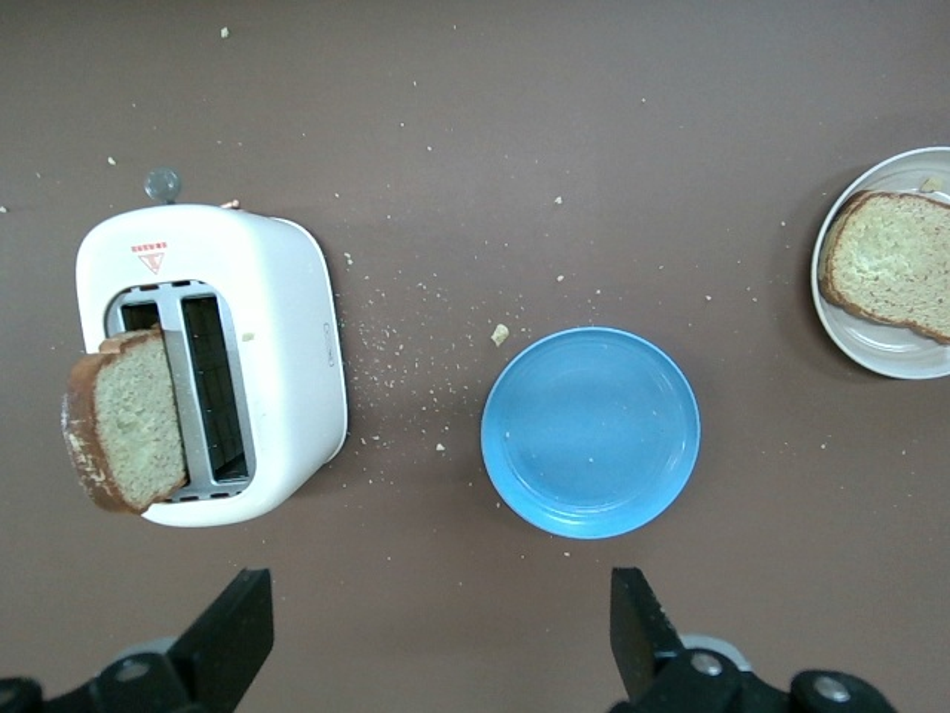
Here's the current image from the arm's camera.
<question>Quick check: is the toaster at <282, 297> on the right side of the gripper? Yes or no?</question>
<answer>no</answer>
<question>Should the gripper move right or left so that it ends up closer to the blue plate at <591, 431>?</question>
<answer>right</answer>
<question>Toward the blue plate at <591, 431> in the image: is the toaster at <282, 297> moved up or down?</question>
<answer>down</answer>
